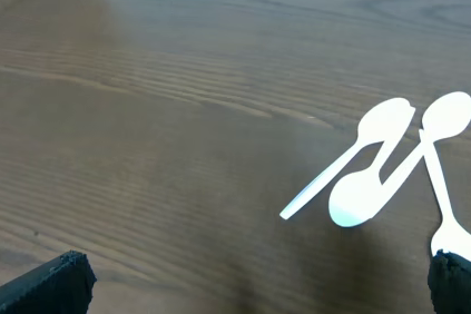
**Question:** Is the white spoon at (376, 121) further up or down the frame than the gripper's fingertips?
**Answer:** Up

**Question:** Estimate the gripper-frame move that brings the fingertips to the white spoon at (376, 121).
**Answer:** 11.6 cm to the right; 6.1 cm down; 24.9 cm forward

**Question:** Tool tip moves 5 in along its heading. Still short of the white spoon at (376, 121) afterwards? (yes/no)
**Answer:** Yes

